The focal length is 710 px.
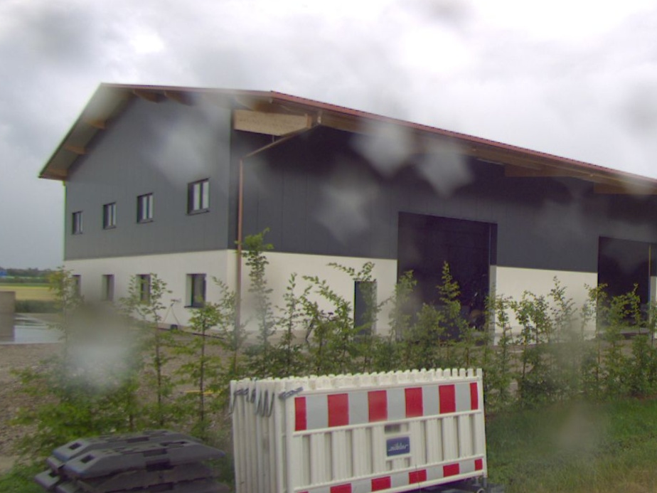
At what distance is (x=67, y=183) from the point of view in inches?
1695

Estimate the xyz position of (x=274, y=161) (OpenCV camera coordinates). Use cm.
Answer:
(-186, -293, 2633)

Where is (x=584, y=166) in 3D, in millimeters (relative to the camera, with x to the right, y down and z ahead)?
(10557, -3239, 28343)

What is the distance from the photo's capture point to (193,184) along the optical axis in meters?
28.5

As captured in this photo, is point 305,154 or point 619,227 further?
point 619,227

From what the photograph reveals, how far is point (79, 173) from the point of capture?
135 ft

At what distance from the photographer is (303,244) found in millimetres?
26841

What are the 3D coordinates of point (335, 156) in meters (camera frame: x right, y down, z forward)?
(0.34, -3.31, 27.73)

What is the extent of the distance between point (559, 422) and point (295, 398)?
17.2 ft

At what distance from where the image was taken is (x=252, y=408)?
5.79m

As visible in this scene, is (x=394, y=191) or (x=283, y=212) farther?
(x=394, y=191)

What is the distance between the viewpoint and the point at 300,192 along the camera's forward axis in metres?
26.8

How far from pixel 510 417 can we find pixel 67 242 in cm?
3789

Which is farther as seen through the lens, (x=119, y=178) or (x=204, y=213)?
(x=119, y=178)

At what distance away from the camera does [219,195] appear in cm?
2595

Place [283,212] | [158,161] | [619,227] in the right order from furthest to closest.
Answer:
[619,227] > [158,161] > [283,212]

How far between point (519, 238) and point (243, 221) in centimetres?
1441

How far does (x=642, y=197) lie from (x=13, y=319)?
127ft

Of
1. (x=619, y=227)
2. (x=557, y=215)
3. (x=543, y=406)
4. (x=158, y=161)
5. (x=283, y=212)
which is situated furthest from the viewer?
(x=619, y=227)

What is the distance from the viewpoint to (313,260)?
88.6 feet

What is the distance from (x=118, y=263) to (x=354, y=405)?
31022 mm

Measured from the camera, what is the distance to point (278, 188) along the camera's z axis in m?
26.3

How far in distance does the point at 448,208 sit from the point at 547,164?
15.9 ft
